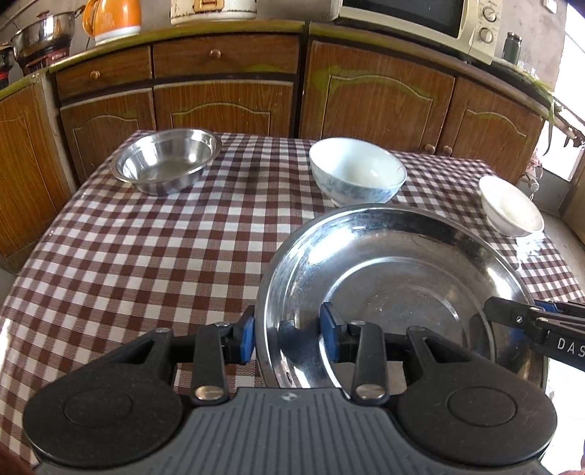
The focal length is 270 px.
how far between the spot at pixel (187, 323) and the spot at pixel (212, 245)
Answer in millimeters. Roughly is fine.
99 millimeters
Between the spot at pixel (346, 201) and the spot at pixel (449, 60), how far is it in millimeters? Roughly is fine.
537 millimeters
Between the spot at pixel (317, 269) and the spot at pixel (323, 26), what's the distance in millimeters? Roughly is fine.
578 millimeters
Camera distance of the spot at pixel (317, 269) in millimeters? Roughly is fine.
180 millimeters
Tell which is farther away: the spot at pixel (449, 60) or the spot at pixel (212, 245).
the spot at pixel (449, 60)
Need depth of the spot at pixel (323, 26) from the camera. Answer in millimeters. Roughly is fine.
451 millimeters
